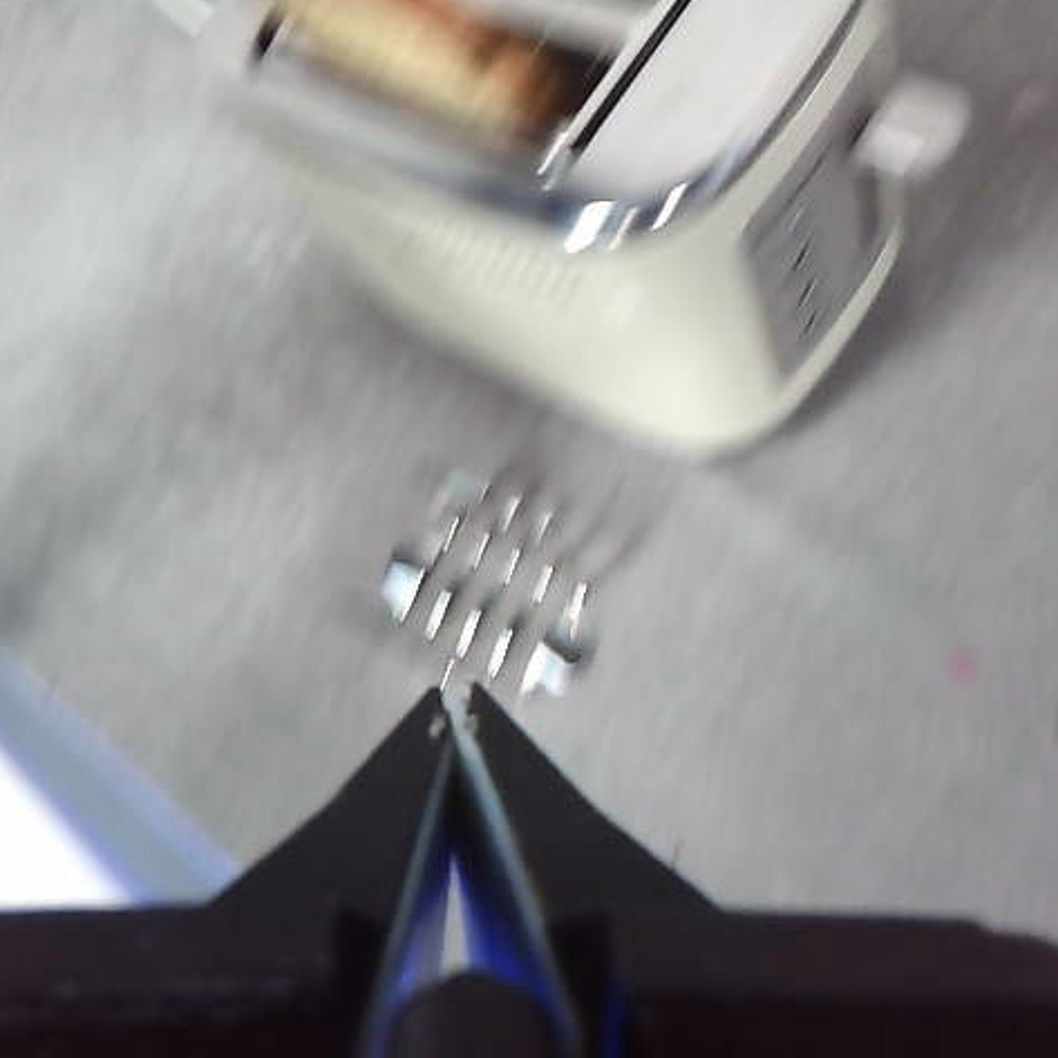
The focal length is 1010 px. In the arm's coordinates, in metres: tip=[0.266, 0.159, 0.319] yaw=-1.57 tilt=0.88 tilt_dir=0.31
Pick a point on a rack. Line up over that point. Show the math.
Rack: pixel (488, 582)
Where the gripper would land: (726, 937)
Error right in the picture ≈ -0.091 m
Error up in the picture ≈ 0.153 m
Picture right, in the arm's axes = (cos(yaw), sin(yaw)) = (cos(-1.57), sin(-1.57)) = (0.001, -1.000)
Picture up, in the arm's axes = (-sin(yaw), cos(yaw)) = (1.000, 0.001)
Move = error right × picture right + error up × picture up = -0.091 × (0.001, -1.000) + 0.153 × (1.000, 0.001) = (0.153, 0.091) m
Goal = tip + move = (0.266, 0.159) + (0.153, 0.091) = (0.419, 0.250) m
Distance to move = √(0.153² + 0.091²) = 0.178 m
Lined up before the move (within 0.02 m)? 0.178 ≥ 0.02, so no
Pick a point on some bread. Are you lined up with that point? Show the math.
Bread: pixel (397, 41)
Where the gripper would land: (726, 937)
Error right in the picture ≈ -0.056 m
Error up in the picture ≈ 0.257 m
Picture right, in the arm's axes = (cos(yaw), sin(yaw)) = (cos(-1.57), sin(-1.57)) = (0.001, -1.000)
Picture up, in the arm's axes = (-sin(yaw), cos(yaw)) = (1.000, 0.001)
Move = error right × picture right + error up × picture up = -0.056 × (0.001, -1.000) + 0.257 × (1.000, 0.001) = (0.257, 0.056) m
Goal = tip + move = (0.266, 0.159) + (0.257, 0.056) = (0.523, 0.215) m
Distance to move = √(0.257² + 0.056²) = 0.263 m
Lined up (within 0.02 m)? 0.263 ≥ 0.02, so no
